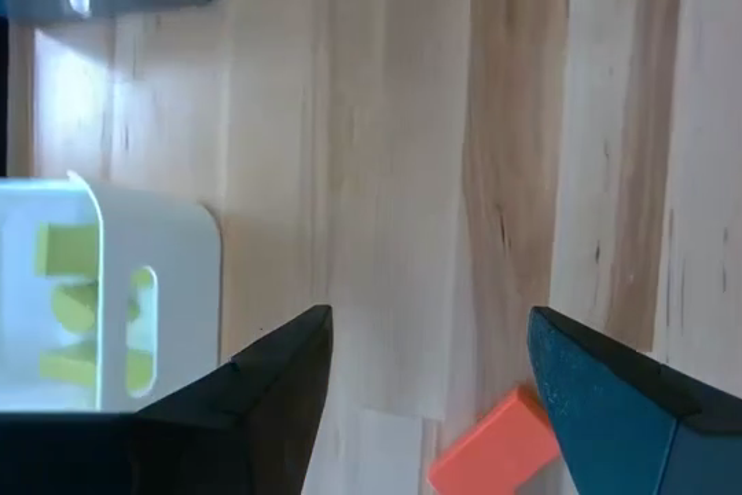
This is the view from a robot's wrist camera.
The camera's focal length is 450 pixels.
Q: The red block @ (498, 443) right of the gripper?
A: Yes.
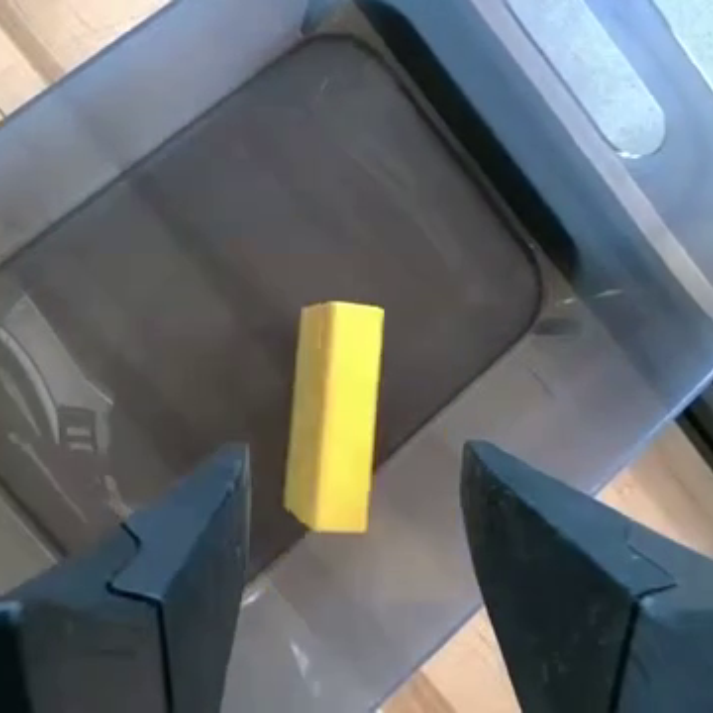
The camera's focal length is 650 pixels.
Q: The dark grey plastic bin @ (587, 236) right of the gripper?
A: Yes.
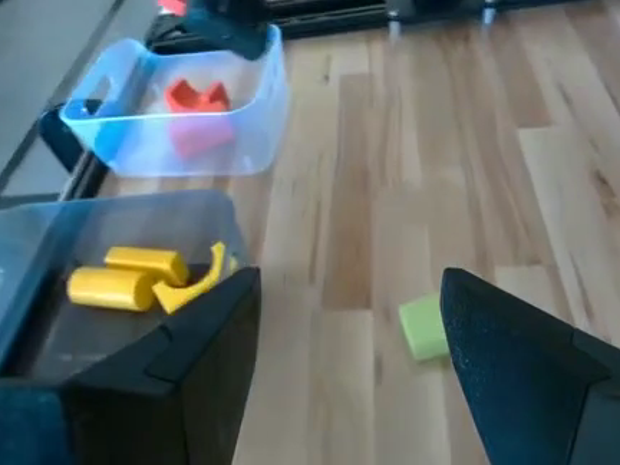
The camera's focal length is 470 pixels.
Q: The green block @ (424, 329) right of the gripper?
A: Yes.
